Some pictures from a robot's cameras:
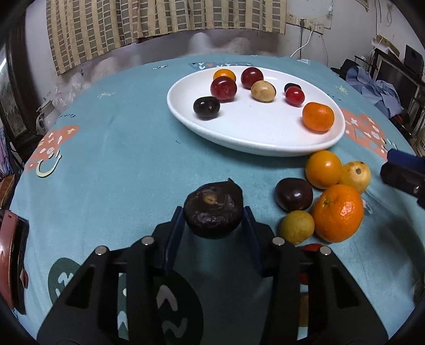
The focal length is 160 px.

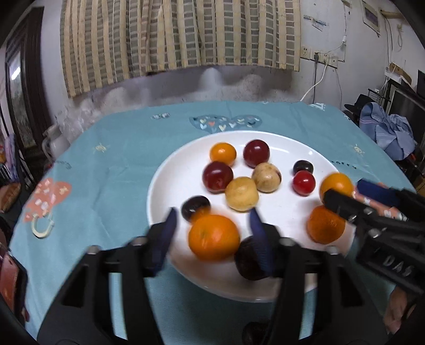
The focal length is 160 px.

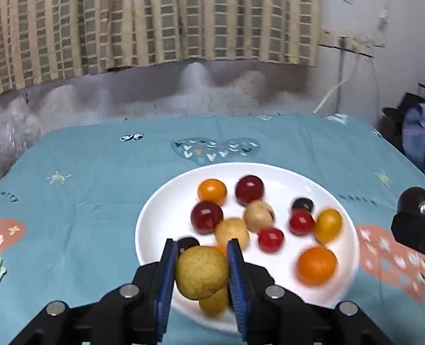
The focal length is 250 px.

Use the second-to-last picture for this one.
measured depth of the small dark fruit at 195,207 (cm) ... 16.1
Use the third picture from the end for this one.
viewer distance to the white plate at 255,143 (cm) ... 12.8
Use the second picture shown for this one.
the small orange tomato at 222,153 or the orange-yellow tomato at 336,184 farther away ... small orange tomato
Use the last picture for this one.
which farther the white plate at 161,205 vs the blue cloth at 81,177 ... blue cloth
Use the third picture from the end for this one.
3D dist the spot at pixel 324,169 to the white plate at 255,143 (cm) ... 6.7
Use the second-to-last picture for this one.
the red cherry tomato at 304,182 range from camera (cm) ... 18.4
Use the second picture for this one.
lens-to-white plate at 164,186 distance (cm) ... 19.5
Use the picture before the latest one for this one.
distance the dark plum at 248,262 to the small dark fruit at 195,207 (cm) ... 7.6
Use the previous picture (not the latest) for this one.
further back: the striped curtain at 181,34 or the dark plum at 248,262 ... striped curtain
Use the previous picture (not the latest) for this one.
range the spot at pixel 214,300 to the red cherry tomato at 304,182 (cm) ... 16.8
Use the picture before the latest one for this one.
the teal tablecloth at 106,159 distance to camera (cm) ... 27.5
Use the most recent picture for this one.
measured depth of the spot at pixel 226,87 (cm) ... 100.2
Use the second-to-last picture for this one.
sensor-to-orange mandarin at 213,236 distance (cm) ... 11.6
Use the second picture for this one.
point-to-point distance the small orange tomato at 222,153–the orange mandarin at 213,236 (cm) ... 13.3
